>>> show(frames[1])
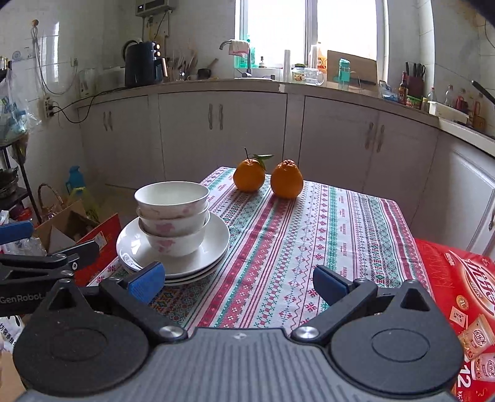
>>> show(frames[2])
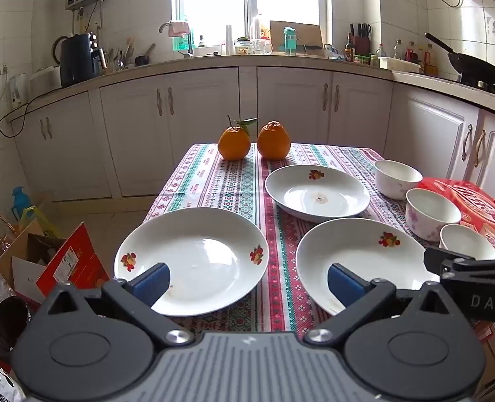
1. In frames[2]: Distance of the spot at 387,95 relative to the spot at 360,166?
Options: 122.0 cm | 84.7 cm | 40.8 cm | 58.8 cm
84.7 cm
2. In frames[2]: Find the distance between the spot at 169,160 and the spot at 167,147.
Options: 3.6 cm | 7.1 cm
7.1 cm
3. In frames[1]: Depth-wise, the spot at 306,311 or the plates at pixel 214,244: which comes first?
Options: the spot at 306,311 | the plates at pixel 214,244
the spot at 306,311
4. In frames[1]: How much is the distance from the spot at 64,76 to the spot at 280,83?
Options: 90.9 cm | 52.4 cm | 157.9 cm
157.9 cm
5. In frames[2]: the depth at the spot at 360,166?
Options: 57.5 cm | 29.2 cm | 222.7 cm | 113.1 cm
57.5 cm
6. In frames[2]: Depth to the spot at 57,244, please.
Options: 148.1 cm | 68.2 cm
68.2 cm
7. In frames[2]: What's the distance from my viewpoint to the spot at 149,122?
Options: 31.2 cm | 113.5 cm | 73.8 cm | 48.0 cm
113.5 cm
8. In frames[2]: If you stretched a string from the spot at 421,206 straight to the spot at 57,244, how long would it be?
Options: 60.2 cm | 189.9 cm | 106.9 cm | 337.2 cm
106.9 cm
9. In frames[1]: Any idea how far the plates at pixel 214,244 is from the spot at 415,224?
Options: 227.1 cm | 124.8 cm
124.8 cm
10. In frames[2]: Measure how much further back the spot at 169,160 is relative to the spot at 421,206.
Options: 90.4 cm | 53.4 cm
90.4 cm
